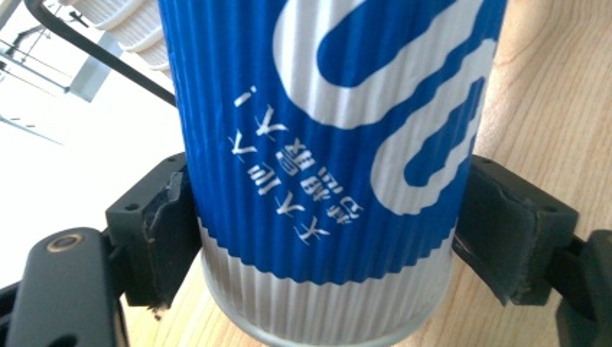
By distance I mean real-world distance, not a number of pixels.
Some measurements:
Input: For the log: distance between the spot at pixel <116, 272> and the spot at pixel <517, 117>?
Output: ~15.0 centimeters
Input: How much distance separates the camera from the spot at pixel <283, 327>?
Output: ~7.4 centimeters
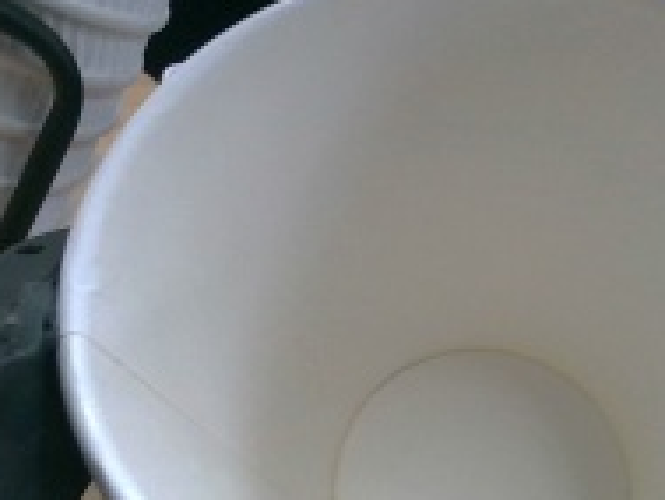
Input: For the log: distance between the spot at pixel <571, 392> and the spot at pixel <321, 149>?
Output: ~5.7 centimeters
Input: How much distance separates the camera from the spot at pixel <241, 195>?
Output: ~10.0 centimeters
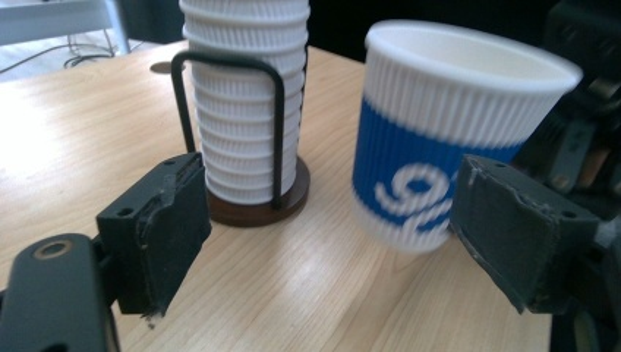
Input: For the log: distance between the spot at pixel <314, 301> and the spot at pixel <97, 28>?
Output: ~197.0 centimeters
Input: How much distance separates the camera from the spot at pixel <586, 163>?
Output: ~14.4 centimeters
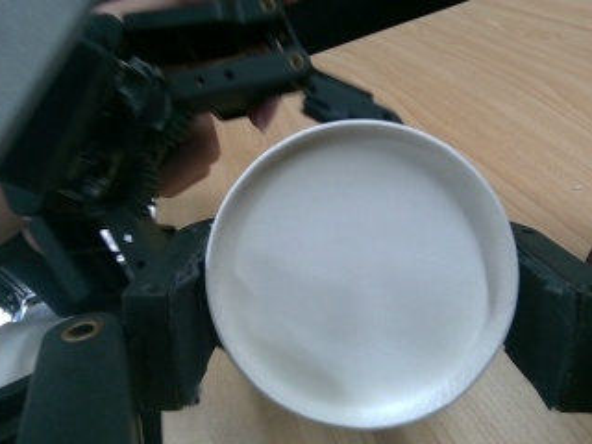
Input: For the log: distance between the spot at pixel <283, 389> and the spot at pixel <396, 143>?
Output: ~5.2 centimeters
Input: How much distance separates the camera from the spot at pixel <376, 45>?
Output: ~46.6 centimeters
